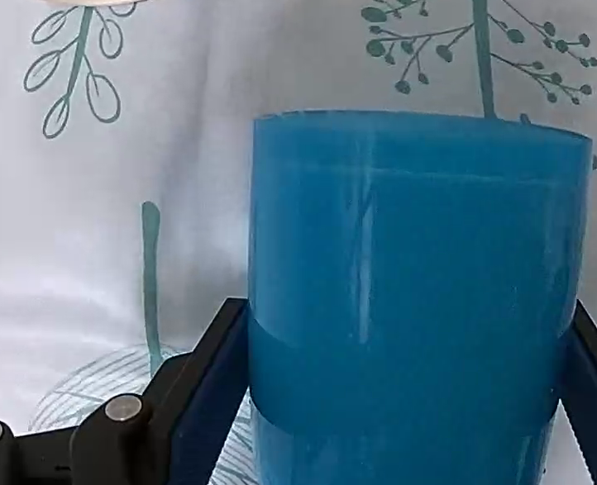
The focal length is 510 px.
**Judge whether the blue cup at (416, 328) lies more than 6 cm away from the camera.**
Yes.

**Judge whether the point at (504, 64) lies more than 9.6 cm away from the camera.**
Yes.

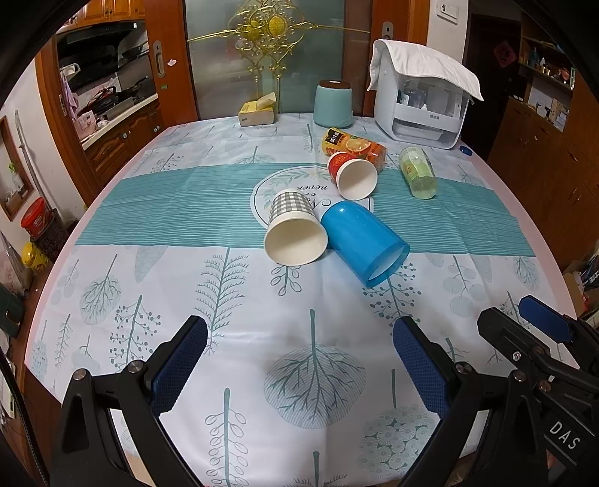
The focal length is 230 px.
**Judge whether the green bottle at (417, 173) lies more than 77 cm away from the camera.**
No.

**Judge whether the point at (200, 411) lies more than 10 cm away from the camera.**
Yes.

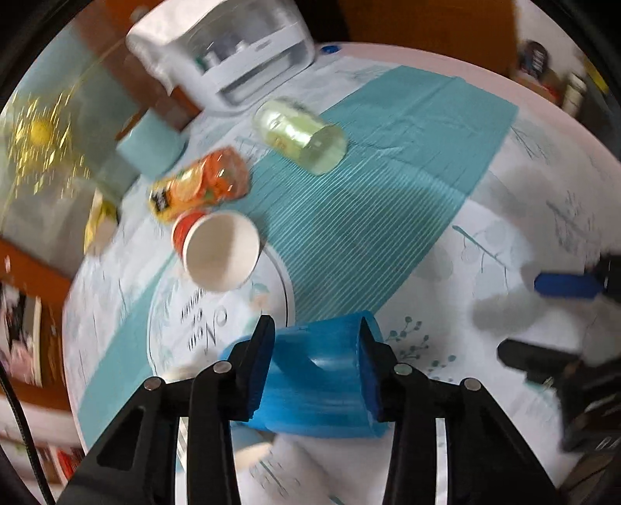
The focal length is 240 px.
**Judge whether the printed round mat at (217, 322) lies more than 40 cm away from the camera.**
No.

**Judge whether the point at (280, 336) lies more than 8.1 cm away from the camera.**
Yes.

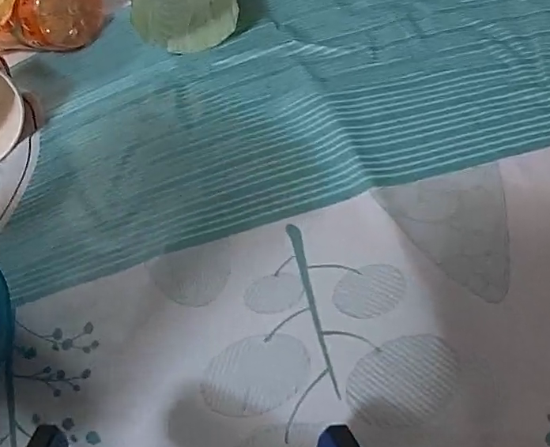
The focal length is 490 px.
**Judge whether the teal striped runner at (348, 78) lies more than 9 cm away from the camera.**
Yes.

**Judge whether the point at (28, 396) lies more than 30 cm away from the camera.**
No.

